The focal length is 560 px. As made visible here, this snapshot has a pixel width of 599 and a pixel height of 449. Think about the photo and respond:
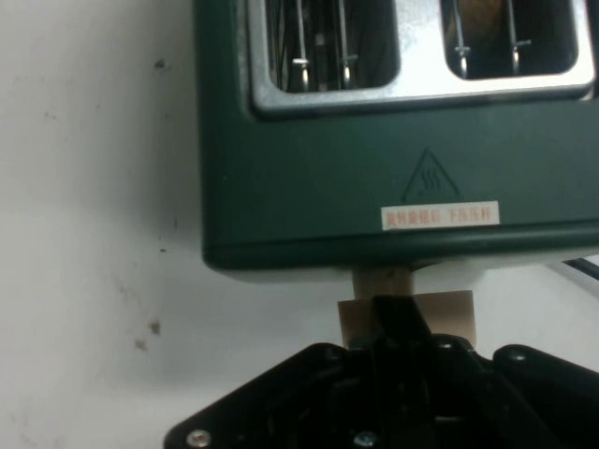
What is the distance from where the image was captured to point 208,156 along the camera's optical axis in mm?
160

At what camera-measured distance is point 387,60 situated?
0.539 ft

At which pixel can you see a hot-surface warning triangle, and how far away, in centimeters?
(430, 176), 15.6 centimeters

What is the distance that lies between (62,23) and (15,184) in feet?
0.325

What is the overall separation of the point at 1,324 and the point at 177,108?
0.154m

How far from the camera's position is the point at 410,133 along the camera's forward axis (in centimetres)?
15.8

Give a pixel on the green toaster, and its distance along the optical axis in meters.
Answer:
[375, 202], 0.155 meters

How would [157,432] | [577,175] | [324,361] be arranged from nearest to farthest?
[324,361] < [577,175] < [157,432]

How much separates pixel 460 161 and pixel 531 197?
2.1 centimetres

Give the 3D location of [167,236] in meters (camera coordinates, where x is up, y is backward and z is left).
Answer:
(-0.007, -0.320, 0.075)

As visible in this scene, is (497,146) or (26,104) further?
(26,104)

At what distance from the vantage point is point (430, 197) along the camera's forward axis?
155 millimetres

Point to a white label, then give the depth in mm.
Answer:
(439, 216), 155 mm

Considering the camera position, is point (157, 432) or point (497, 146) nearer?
point (497, 146)

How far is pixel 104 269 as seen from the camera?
1.041 feet

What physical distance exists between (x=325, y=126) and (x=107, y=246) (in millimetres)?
202

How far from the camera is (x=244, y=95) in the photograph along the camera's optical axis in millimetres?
159

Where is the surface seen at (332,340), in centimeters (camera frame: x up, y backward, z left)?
(-6.4, -31.1, -1.8)

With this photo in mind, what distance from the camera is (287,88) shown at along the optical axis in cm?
17.0

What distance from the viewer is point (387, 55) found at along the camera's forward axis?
16.4cm
